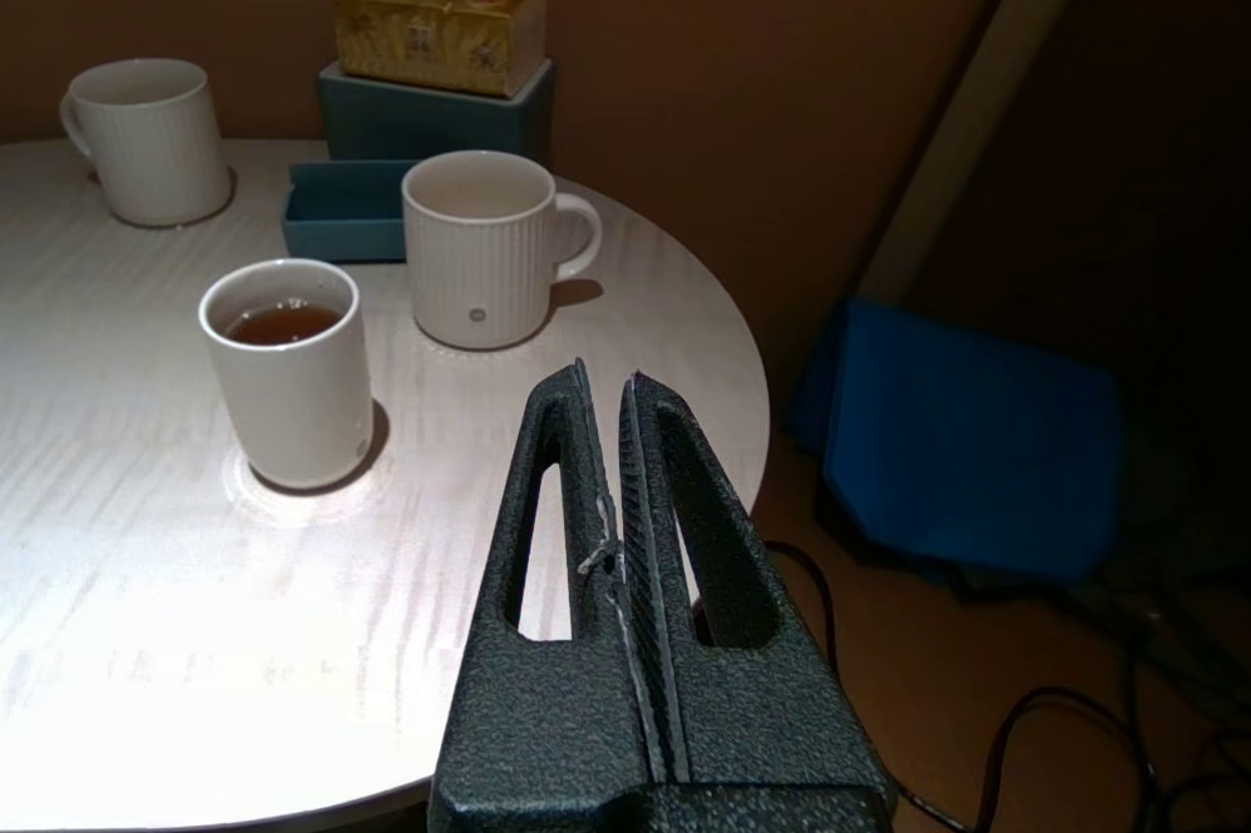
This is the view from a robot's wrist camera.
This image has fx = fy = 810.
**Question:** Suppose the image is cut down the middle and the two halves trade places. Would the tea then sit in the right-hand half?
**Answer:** yes

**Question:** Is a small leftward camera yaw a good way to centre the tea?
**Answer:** yes

